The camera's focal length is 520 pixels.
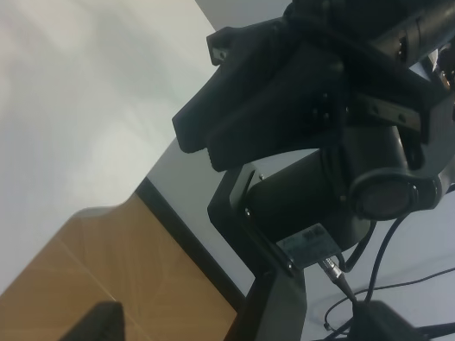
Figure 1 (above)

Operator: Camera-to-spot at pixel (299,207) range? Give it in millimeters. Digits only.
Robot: 431
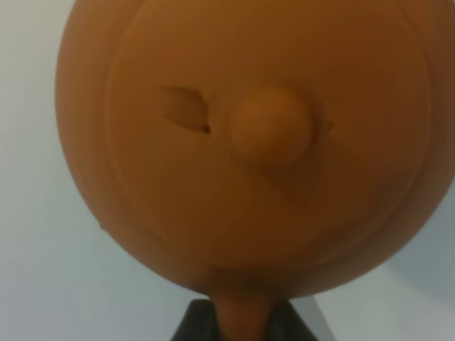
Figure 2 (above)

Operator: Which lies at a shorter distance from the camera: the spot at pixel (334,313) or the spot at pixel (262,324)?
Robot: spot at pixel (262,324)
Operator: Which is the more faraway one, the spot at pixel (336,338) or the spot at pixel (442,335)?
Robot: spot at pixel (336,338)
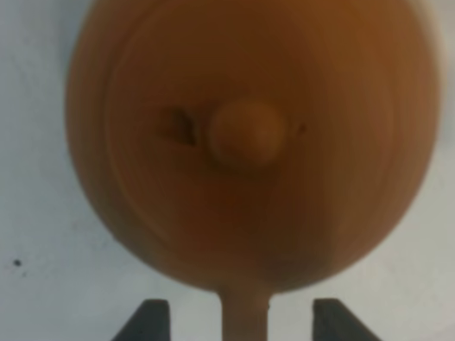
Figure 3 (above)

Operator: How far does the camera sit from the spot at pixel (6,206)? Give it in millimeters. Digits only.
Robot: 185
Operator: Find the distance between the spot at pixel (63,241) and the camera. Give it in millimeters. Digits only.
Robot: 187
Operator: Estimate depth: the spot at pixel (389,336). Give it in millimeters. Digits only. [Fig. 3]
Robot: 184
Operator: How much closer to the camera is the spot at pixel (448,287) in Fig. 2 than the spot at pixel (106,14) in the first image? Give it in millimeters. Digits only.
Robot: 265
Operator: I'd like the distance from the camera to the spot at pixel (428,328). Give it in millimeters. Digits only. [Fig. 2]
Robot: 212
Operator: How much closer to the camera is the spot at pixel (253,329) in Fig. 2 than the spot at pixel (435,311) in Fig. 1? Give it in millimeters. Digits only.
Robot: 1234
